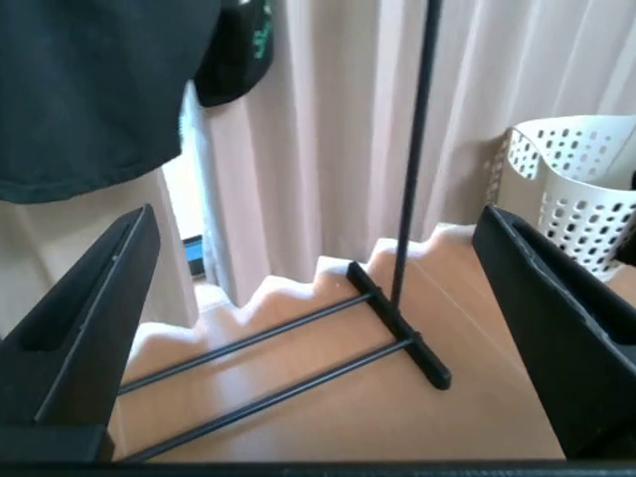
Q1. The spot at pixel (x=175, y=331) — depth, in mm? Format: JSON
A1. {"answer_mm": 1068}

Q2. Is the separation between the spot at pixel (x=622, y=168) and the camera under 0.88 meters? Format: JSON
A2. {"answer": false}

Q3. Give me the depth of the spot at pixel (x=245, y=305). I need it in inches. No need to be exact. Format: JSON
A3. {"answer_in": 44}

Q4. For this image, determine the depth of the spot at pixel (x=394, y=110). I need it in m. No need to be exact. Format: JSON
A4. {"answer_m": 1.06}

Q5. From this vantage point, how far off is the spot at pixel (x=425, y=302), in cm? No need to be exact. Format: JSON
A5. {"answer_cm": 114}

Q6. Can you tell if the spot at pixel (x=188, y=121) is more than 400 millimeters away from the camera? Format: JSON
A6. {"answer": true}

